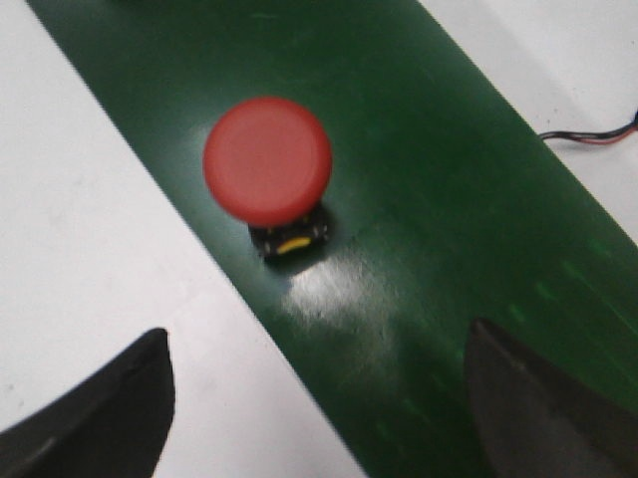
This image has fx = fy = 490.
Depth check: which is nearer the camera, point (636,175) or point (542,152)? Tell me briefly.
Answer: Point (542,152) is nearer the lens.
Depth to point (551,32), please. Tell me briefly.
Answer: The depth is 303 mm.
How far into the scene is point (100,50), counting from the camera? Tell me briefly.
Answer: It's 231 mm away.
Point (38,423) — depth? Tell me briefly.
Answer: Close to 76 mm.
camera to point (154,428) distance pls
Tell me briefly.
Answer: That's 100 mm.
